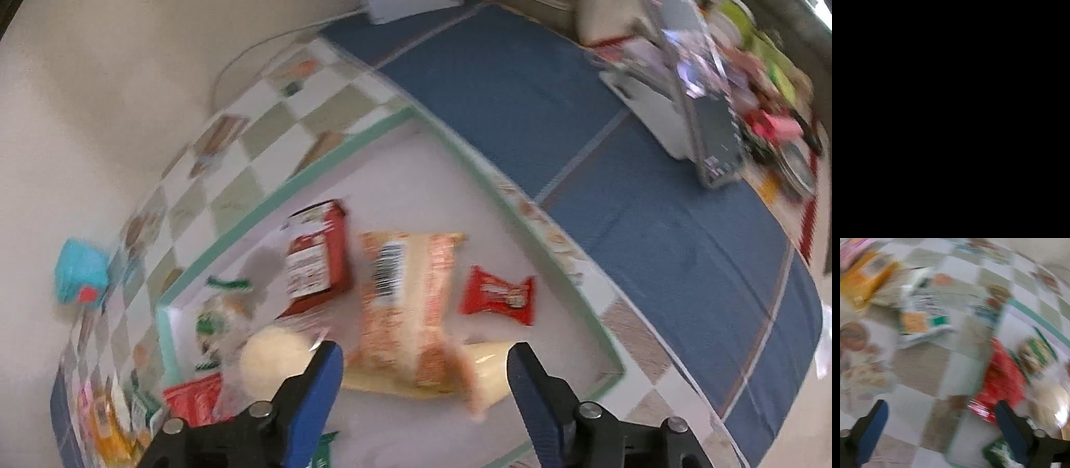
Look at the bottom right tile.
The camera is separated from the loose green-and-white snack packet at 923,317 by 0.17 meters.
Between the checkered tabletop at 921,396 and the spot at 1012,333, the nearer to the camera turns out to be the checkered tabletop at 921,396.
The additional distance from the camera to the spot at 889,250, beyond the spot at 891,267, is 0.05 meters.
The range from the camera to the spot at 956,311 is 0.22 meters.
The spot at 908,372 is at a depth of 0.18 meters.
